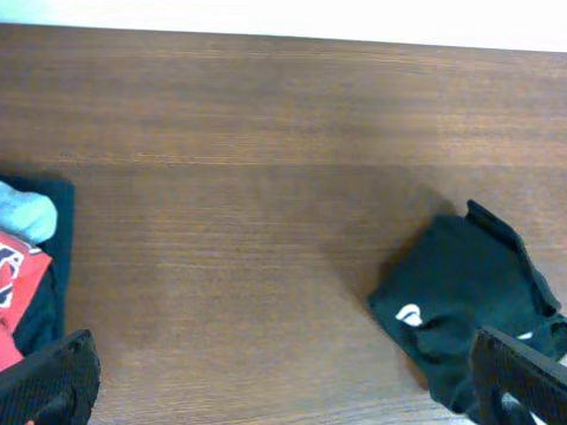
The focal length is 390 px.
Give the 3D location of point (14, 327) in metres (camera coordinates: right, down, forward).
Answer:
(-0.195, 0.084, 0.277)

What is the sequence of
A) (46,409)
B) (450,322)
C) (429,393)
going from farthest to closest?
(429,393), (450,322), (46,409)

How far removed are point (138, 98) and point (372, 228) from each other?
272mm

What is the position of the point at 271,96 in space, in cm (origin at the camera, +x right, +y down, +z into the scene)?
(-1.3, -12.3, 40.6)

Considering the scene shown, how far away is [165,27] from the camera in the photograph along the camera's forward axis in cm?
40.1

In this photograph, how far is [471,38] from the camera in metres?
0.435

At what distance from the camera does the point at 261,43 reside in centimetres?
41.6

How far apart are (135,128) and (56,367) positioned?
33.9cm

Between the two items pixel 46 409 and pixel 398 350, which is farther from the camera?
pixel 398 350

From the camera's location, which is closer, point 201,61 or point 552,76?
point 201,61

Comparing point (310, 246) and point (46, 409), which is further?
point (310, 246)

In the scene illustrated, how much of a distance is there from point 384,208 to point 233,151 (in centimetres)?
16.6

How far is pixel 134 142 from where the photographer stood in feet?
1.243

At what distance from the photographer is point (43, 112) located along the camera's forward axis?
373 millimetres

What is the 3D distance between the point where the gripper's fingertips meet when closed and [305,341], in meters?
0.283

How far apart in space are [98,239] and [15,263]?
0.094 metres

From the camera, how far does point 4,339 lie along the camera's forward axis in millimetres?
250

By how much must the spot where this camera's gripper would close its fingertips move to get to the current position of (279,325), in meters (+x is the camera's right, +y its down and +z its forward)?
(-0.004, 0.073, 0.268)

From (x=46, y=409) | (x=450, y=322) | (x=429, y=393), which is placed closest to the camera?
(x=46, y=409)

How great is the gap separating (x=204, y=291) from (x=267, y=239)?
77mm

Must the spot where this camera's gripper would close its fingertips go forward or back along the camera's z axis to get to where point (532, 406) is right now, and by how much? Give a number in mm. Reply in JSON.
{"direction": "back", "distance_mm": 23}

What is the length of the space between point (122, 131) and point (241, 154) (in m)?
0.119

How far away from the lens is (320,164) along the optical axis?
1.309 ft

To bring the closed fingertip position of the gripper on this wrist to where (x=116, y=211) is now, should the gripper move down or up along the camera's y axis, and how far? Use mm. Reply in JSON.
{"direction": "up", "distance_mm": 34}

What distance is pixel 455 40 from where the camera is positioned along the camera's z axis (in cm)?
43.9

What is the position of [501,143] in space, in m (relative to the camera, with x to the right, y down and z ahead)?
(0.248, -0.079, 0.431)

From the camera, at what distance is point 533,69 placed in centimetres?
45.6
